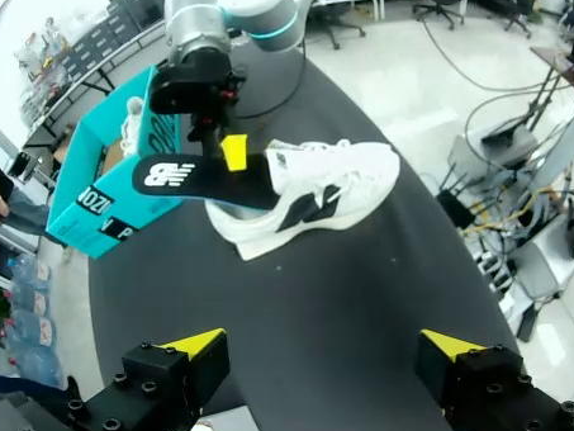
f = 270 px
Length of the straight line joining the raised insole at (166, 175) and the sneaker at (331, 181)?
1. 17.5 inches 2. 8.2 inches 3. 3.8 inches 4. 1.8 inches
2
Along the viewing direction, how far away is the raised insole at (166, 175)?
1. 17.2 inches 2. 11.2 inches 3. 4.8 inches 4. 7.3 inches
2
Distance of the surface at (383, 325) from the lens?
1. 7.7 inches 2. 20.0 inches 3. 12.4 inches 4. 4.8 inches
3
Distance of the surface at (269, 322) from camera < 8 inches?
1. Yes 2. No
2
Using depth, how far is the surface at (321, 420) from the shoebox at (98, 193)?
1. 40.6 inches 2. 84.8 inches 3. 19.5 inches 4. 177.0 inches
3
